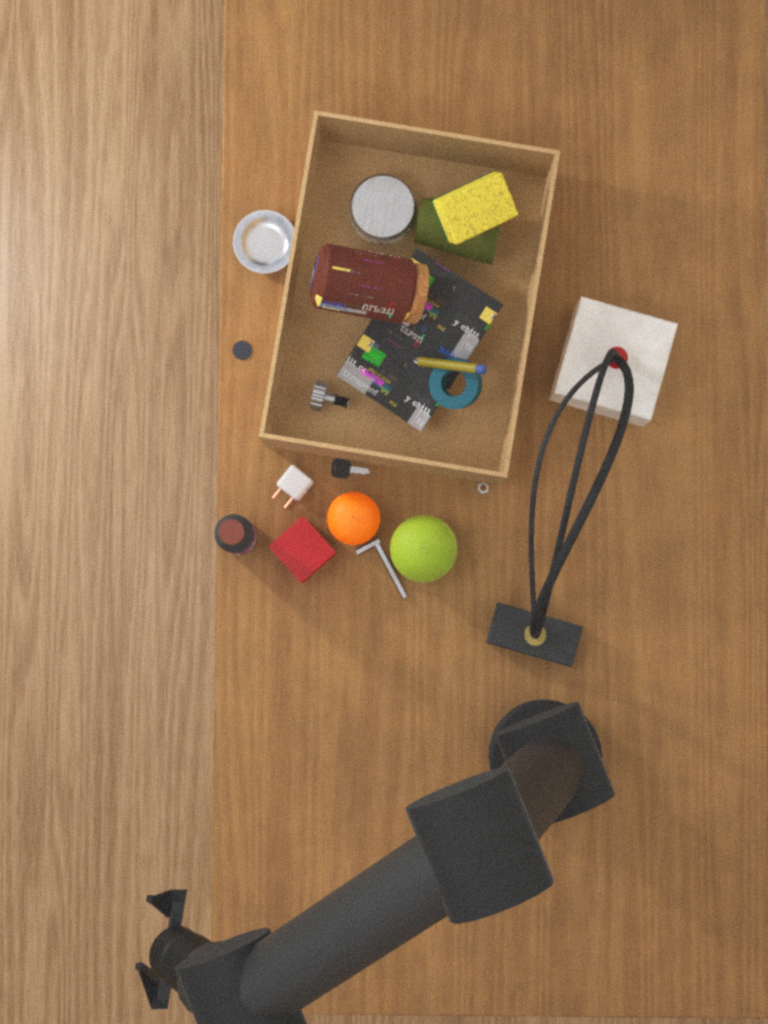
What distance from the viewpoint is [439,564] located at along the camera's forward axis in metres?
2.258

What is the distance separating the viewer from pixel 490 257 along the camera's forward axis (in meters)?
2.287

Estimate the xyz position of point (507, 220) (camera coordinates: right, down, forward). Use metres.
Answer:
(0.156, -0.369, 2.349)

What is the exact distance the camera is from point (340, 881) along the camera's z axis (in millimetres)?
2303

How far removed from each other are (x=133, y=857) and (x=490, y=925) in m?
0.799

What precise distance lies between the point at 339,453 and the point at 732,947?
2.562ft

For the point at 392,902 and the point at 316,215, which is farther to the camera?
the point at 316,215

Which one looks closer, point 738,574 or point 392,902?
point 392,902

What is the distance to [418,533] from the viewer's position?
7.398 feet

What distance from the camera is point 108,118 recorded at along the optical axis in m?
2.972

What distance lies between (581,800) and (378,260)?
0.674 m

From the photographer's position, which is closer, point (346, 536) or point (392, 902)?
point (392, 902)

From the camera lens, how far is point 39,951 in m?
2.895

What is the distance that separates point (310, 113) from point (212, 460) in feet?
2.433

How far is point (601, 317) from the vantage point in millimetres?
2267

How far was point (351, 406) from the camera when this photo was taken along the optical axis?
2.335 meters

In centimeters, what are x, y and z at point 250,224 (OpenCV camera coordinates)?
(-16.8, -36.2, 234.2)
